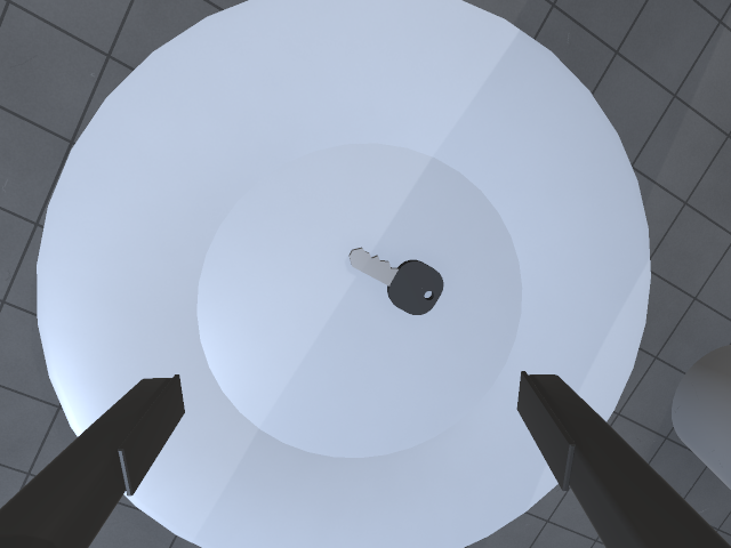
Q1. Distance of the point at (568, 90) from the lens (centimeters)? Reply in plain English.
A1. 16.2 centimetres.

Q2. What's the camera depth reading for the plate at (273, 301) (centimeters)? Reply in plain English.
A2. I'd estimate 17.6 centimetres.

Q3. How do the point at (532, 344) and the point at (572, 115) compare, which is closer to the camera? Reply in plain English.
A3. It looks like the point at (572, 115) is nearer.

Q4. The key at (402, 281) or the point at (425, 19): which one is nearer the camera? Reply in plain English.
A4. The point at (425, 19) is closest.

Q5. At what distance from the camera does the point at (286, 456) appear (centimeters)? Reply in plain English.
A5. Around 19.1 centimetres.

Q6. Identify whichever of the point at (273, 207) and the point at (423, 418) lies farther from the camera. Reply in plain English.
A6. The point at (423, 418) is further away.

